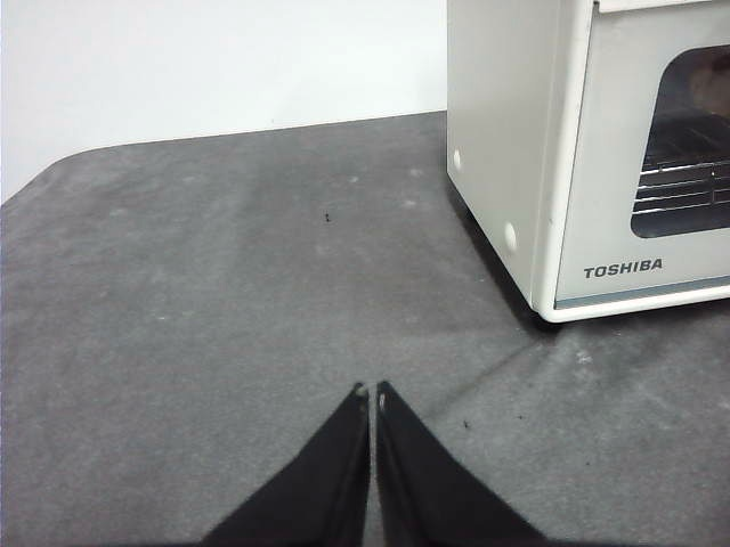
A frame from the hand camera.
Q1. For this image, determine the depth of point <37, 335>.
Options: 12.6 cm | 34.8 cm | 21.0 cm | 7.6 cm
A1. 34.8 cm

Q2. Which of these two is further from the camera: point <363, 486>, point <698, 415>?
Options: point <363, 486> | point <698, 415>
A2. point <698, 415>

Q3. Would you say point <321, 66> is behind point <453, 409>, depth-wise, from the camera's view?
Options: Yes | No
A3. Yes

Q4. Which is further off, point <518, 343> or point <140, 498>?
Options: point <140, 498> | point <518, 343>
A4. point <518, 343>

Q5. Give an estimate of the distance between point <140, 498> and point <518, 343>.
Options: 98.2 cm | 212.1 cm | 21.1 cm | 45.5 cm
A5. 21.1 cm

Q6. What's the straight distance from point <321, 66> over to point <453, 409>?
Options: 52.3 cm | 89.0 cm
A6. 52.3 cm

Q7. Roughly how far is point <363, 486> from point <698, 415> in the actual scene?
Options: 22.0 cm | 11.2 cm | 2.9 cm | 5.7 cm
A7. 22.0 cm

